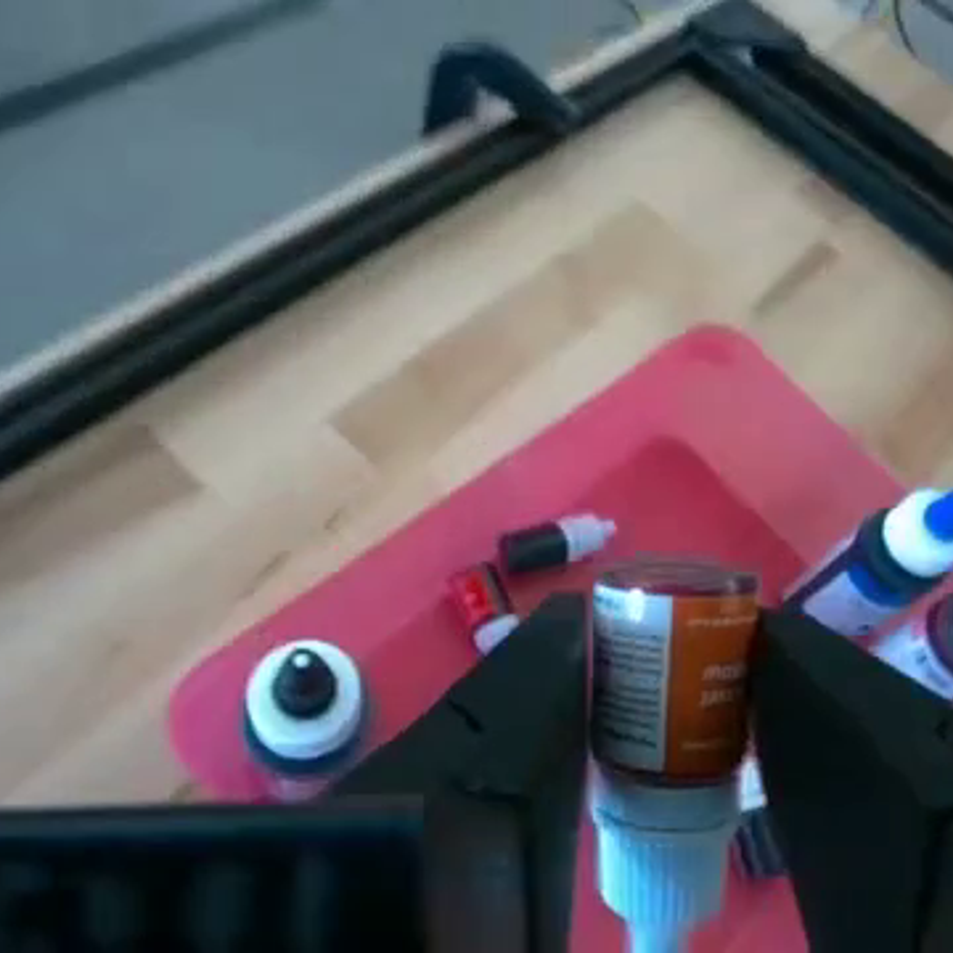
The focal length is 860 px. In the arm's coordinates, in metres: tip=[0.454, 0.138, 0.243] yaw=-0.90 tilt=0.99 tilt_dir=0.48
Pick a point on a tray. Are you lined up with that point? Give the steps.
Tray: pixel (398, 644)
Going straight down, the gripper lands at: (679, 634)
Offset right in the image: about -0.029 m
Offset up in the image: about 0.094 m
Image right, in the arm's axes = (cos(yaw), sin(yaw)) = (cos(-0.90), sin(-0.90)) = (0.622, -0.783)
Image up, in the arm's axes = (-sin(yaw), cos(yaw)) = (0.783, 0.622)
Move = offset right * image right + offset up * image up = -0.029 * (0.622, -0.783) + 0.094 * (0.783, 0.622) = (0.056, 0.081) m
Target = tip + move = (0.454, 0.138) + (0.056, 0.081) = (0.510, 0.219) m
Distance to move = sqrt(0.056^2 + 0.081^2) = 0.098 m
Lined up (within 0.02 m)? 0.098 >= 0.02, so no
